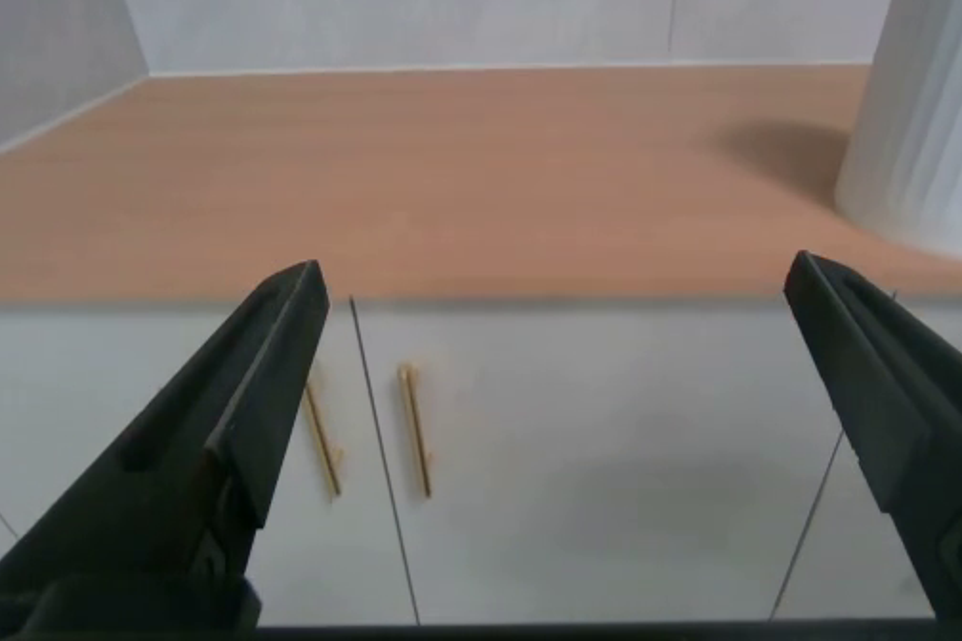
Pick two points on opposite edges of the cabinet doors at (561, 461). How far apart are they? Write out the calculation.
Actual size ≈ 38.4 cm
Edges: (398, 462), (826, 460)
Size in the image = √((826 − 398)² + (462 − 460)²) = 428 px
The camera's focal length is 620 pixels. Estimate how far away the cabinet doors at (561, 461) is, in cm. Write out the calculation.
Depth = focal length × actual size ÷ size in the image = 620 × 38.4 ÷ 428 = 55.6 cm
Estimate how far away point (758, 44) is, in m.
0.889
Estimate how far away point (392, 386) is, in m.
0.488
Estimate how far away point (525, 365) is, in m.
0.475
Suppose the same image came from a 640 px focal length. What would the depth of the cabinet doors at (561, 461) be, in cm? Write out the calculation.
Depth = focal length × actual size ÷ size in the image = 640 × 38.4 ÷ 428 = 57.4 cm
